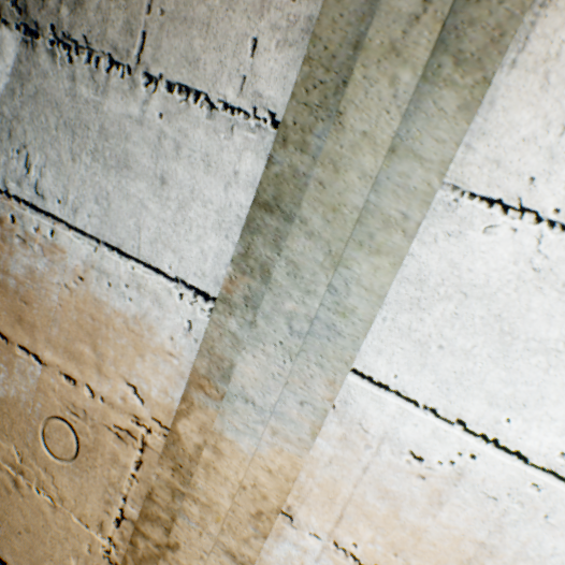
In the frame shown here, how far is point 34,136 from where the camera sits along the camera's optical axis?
0.73 m

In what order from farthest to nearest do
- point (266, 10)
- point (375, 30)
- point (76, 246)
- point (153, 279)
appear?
point (76, 246) → point (153, 279) → point (266, 10) → point (375, 30)

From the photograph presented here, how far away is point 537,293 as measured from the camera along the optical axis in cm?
49

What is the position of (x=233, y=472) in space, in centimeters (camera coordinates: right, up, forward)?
(-9, -34, 62)

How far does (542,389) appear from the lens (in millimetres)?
510

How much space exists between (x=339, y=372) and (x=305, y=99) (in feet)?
1.42

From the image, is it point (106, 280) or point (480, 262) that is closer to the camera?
point (480, 262)

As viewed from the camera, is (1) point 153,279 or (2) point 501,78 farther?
(1) point 153,279

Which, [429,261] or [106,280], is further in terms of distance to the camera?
[106,280]

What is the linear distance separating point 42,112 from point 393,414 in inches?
35.7

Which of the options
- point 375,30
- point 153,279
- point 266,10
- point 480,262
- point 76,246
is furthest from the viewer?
point 76,246

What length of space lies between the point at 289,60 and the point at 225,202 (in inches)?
10.0

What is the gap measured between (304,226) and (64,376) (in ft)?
2.22

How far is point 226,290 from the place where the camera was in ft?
1.98

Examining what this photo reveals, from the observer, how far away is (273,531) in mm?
689

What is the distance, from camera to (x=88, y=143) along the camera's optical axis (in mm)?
694

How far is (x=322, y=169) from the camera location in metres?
0.50

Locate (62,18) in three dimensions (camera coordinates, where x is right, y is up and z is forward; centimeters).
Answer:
(-43, 51, 67)

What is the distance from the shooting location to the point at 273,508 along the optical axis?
64cm

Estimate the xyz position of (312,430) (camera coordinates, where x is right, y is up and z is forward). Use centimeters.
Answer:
(5, -25, 59)

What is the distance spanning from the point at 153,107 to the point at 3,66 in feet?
1.26

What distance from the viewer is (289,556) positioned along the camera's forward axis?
2.25 feet

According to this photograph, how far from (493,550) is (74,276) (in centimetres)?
94
